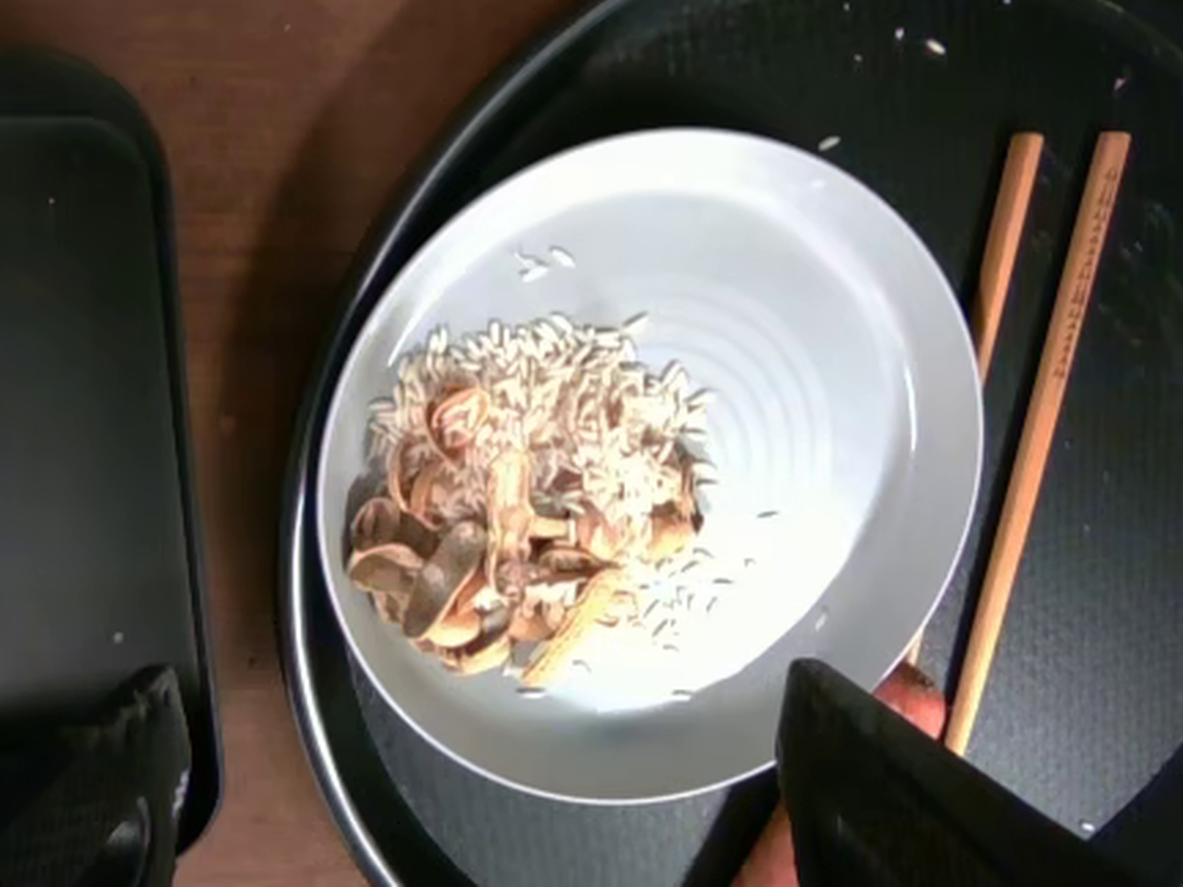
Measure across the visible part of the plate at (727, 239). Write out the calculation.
Physical size: about 18.3 cm
Opposite edges: (373, 678), (921, 249)
Size in the image = sqrt((921 - 373)^2 + (678 - 249)^2) = 696 px
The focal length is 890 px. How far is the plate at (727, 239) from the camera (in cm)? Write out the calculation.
Depth = focal length * physical size / size in the image = 890 * 18.3 / 696 = 23.4 cm
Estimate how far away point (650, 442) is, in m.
0.244
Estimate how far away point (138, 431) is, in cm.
22.5
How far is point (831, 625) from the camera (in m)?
0.273
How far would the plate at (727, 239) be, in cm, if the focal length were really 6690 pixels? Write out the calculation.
Depth = focal length * physical size / size in the image = 6690 * 18.3 / 696 = 175.9 cm
